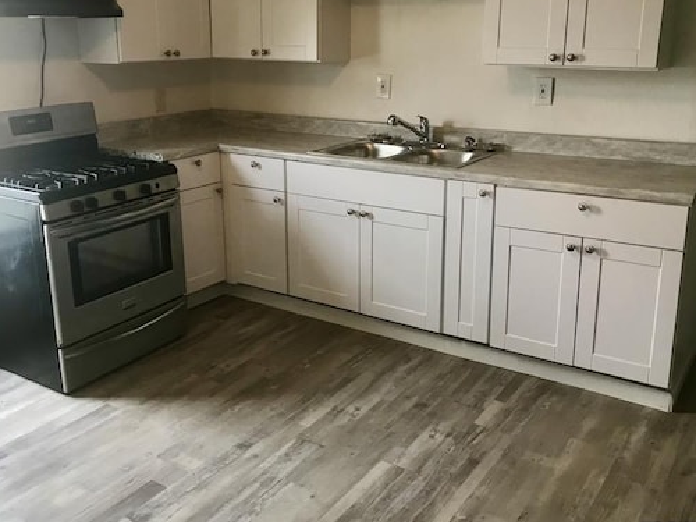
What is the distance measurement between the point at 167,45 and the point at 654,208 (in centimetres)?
253

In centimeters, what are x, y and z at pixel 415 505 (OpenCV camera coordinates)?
(22, 79, 238)

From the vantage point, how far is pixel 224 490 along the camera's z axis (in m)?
2.45

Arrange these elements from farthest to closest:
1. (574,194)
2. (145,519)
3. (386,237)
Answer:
(386,237) > (574,194) > (145,519)

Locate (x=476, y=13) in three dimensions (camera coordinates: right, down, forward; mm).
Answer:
(623, -1199, 3485)

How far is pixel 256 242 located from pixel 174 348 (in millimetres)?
736

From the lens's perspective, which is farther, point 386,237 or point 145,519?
point 386,237

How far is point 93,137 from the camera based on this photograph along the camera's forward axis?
3707mm

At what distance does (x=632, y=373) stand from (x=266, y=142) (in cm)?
211

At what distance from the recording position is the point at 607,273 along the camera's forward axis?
9.43 feet

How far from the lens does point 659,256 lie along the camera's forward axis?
2.75m

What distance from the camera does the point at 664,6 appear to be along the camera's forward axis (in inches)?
110

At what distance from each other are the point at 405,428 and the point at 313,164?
1362 mm

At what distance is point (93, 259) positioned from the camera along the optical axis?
10.0ft

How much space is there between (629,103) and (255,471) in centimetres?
225

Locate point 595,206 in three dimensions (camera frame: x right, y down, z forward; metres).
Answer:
(0.95, -0.21, 2.83)

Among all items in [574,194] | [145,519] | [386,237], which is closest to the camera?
[145,519]

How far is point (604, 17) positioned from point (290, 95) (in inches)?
75.3

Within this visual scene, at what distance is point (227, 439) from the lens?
275cm

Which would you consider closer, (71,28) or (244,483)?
(244,483)

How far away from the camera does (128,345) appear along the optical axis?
3.27 m

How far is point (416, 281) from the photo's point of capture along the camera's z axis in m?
3.38

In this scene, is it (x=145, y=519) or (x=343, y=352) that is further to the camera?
(x=343, y=352)
